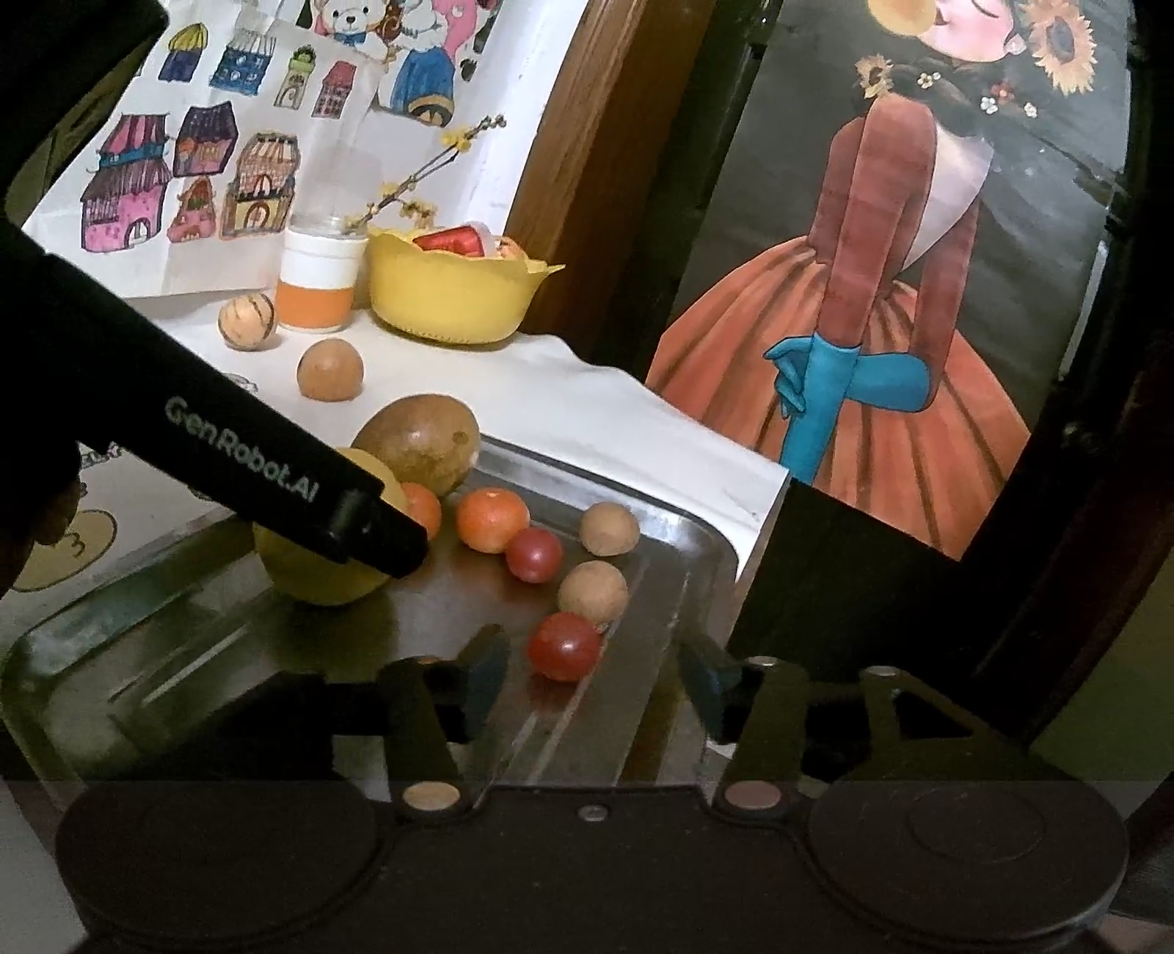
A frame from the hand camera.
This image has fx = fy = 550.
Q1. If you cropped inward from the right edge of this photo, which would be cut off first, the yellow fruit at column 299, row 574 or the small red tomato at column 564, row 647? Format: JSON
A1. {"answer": "the small red tomato"}

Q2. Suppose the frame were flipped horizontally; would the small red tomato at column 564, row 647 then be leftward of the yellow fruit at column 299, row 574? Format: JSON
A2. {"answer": "yes"}

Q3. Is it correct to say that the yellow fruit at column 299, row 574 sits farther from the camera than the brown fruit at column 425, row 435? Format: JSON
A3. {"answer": "no"}

